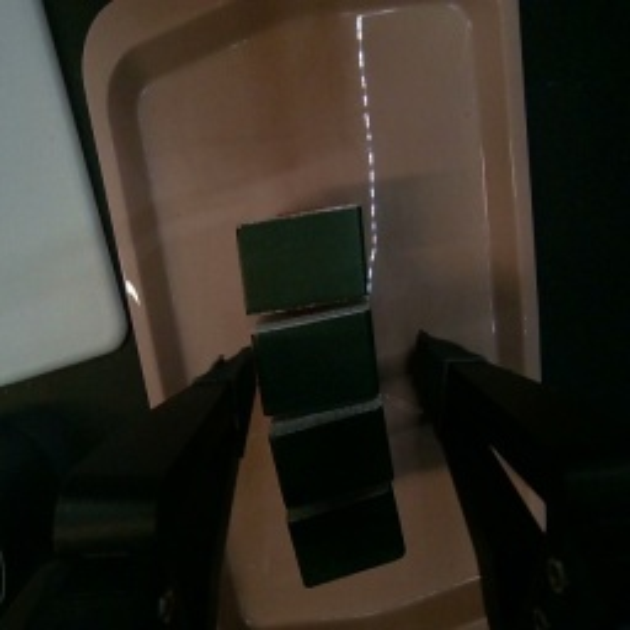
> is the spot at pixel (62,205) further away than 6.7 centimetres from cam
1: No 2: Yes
2
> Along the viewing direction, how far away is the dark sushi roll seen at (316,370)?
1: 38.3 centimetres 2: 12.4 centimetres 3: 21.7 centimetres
2
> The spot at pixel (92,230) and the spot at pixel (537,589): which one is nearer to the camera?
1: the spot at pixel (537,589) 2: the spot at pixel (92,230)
1
